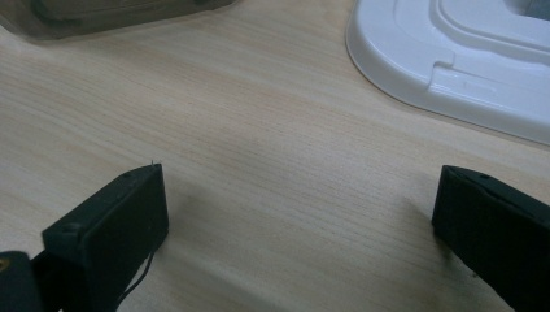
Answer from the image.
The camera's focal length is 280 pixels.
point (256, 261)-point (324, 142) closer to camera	Point (256, 261).
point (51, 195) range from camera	103 mm.
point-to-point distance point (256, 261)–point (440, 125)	92 mm.
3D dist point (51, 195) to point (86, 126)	30 mm.
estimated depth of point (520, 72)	123 mm.
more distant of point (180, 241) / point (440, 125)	Point (440, 125).
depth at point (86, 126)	117 mm.
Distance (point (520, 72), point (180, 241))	157 mm.
